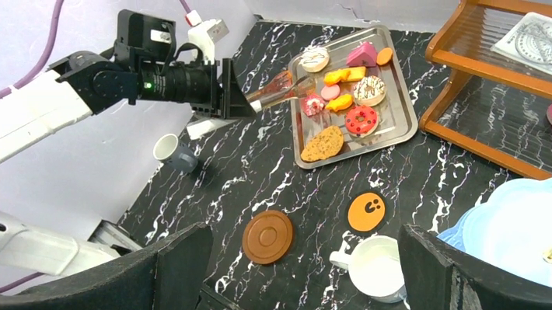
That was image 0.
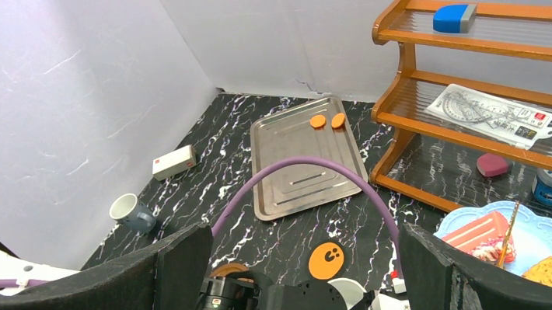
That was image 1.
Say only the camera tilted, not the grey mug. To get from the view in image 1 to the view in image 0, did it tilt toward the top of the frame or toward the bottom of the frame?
toward the bottom of the frame
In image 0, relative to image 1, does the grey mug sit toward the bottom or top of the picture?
top
